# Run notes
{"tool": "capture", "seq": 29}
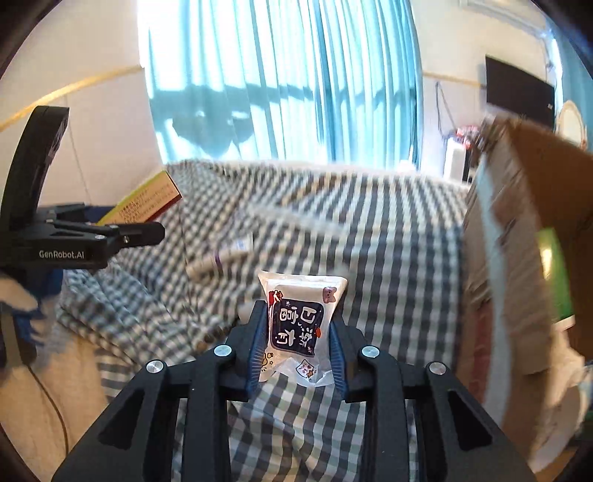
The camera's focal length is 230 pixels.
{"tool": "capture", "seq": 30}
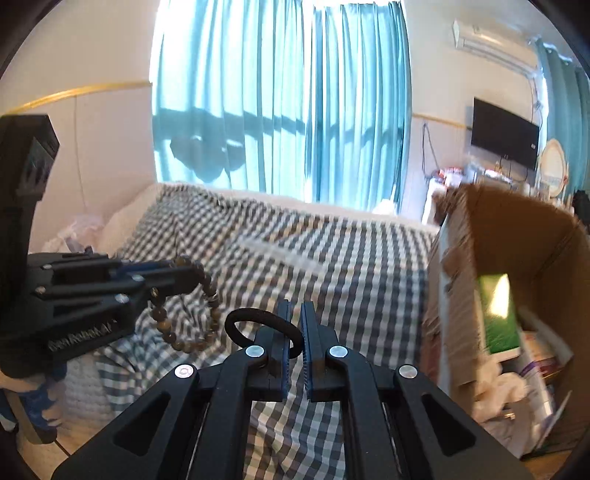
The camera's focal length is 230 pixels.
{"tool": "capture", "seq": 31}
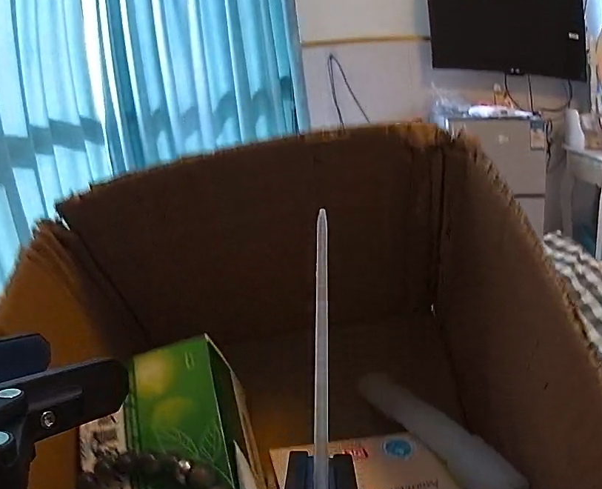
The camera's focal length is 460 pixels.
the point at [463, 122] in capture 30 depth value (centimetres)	130.2
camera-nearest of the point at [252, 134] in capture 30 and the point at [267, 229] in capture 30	point at [267, 229] in capture 30
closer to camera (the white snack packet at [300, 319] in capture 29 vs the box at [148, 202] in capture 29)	white snack packet
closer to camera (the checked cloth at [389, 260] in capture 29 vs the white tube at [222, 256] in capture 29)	checked cloth
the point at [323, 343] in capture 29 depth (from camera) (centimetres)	10.2
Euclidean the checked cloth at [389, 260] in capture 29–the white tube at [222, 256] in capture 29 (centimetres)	21.8
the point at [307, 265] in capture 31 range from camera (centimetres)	26.7
